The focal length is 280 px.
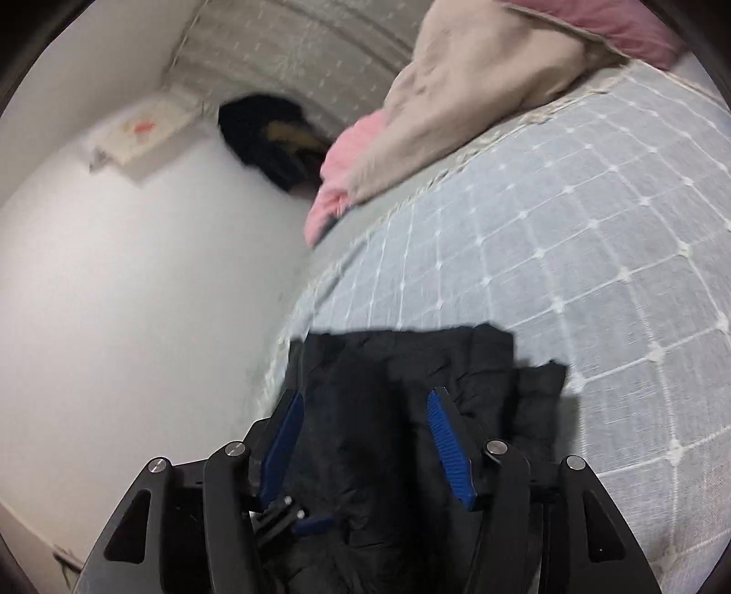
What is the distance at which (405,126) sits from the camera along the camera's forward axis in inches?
21.86

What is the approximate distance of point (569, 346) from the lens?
0.17 m

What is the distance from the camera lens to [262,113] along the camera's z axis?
1704 mm

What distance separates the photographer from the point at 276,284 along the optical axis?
1.83 metres

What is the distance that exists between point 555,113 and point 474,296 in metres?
0.39

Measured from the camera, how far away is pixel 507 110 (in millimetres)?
391

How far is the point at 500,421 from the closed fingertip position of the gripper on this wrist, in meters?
0.09

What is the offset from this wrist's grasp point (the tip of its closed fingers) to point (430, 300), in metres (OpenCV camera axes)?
(0.072, -0.061, 0.197)

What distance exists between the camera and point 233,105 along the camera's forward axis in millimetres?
1621

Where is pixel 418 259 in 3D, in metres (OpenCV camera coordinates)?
(0.072, -0.088, 0.393)

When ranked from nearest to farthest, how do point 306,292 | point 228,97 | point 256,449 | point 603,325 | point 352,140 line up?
point 256,449, point 603,325, point 306,292, point 352,140, point 228,97

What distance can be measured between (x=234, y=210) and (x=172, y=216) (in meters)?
0.47

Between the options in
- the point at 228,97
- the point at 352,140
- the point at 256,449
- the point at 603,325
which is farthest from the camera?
the point at 228,97

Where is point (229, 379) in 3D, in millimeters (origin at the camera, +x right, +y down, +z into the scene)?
(-751, 313, 1383)

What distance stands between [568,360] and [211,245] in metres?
1.87

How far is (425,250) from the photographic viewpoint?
395 mm

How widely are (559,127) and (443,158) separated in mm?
303

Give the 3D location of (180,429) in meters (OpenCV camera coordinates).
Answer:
(-0.914, 0.523, 1.092)

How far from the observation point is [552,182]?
0.835 ft

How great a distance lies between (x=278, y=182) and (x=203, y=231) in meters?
0.77

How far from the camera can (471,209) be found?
362mm

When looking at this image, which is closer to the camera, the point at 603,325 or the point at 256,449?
the point at 256,449

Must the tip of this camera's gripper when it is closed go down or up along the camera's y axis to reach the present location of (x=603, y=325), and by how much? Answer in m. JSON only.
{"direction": "up", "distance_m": 0.034}

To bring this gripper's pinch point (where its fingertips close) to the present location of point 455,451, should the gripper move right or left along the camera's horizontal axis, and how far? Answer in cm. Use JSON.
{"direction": "right", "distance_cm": 2.6}

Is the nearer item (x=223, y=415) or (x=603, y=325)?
(x=603, y=325)

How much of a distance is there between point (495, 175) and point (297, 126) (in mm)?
2176

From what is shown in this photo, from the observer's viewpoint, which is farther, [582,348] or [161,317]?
[161,317]
